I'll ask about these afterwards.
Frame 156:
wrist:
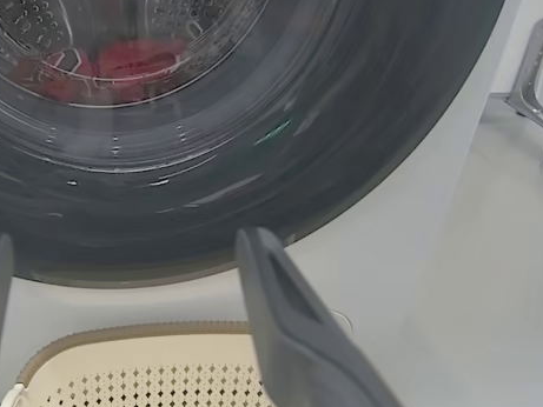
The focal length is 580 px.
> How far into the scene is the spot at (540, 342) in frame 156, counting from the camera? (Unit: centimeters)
78.5 cm
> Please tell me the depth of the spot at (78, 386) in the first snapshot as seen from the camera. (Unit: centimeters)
49.1 cm
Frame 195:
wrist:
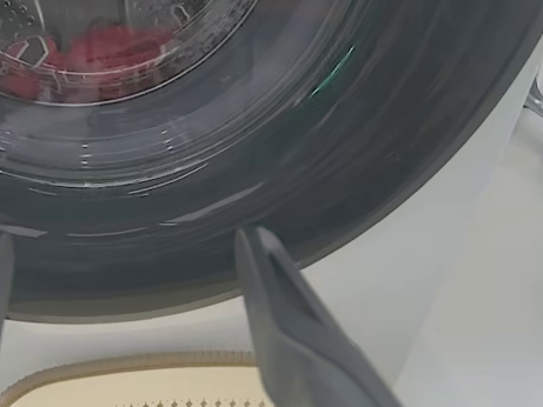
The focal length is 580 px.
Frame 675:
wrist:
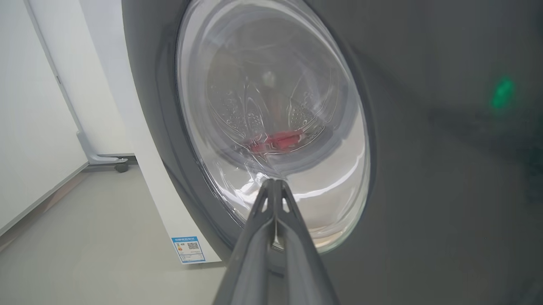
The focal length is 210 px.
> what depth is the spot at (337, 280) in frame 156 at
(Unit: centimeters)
54.9 cm
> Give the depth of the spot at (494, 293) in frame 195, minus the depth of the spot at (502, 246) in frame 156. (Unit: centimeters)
-13.8 cm
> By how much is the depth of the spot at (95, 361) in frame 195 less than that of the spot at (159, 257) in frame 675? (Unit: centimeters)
19.1 cm
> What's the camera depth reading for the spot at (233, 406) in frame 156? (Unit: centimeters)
54.8 cm
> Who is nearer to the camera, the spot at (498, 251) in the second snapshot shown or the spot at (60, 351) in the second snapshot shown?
The spot at (60, 351) in the second snapshot shown
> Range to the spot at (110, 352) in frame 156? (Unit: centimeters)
49.0 cm
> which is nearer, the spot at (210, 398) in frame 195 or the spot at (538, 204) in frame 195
The spot at (210, 398) in frame 195
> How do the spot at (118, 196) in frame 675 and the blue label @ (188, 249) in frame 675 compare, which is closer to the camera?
The blue label @ (188, 249) in frame 675
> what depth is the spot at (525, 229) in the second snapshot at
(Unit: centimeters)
92.8 cm
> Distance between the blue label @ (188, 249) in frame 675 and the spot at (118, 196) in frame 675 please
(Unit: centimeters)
54.5 cm
